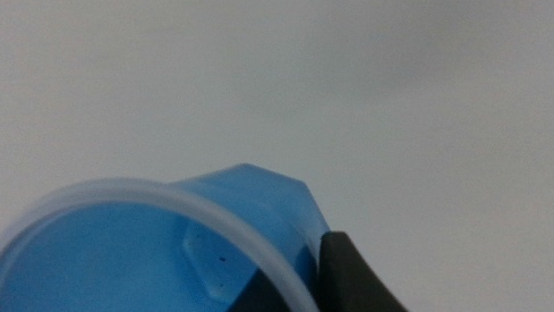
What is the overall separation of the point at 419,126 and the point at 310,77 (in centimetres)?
5.0

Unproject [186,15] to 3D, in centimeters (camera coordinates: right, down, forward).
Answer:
(-4.1, -6.3, 22.7)

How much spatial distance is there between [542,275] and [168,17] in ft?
0.63

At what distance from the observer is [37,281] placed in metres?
0.16

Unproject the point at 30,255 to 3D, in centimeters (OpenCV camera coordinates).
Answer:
(-8.2, 3.3, 17.1)

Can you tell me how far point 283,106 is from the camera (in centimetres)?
22.3

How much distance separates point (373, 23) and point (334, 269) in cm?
14.3

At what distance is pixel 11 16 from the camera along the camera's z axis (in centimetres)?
24.1

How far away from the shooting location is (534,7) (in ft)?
0.67

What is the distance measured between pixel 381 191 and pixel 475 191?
0.04 meters

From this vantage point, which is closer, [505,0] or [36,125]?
[505,0]

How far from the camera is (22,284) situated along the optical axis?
0.544ft

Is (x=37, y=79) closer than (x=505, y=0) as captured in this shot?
No

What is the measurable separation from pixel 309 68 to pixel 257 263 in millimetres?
135

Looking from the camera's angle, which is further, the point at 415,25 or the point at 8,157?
the point at 8,157

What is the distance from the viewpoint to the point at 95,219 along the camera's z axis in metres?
0.18

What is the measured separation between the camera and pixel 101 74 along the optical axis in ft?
0.77

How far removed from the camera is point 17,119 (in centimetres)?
24.3

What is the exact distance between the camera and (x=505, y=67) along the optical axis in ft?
0.68

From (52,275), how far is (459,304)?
15.7cm

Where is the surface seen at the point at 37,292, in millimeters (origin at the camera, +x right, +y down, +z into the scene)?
(-75, 43, 163)
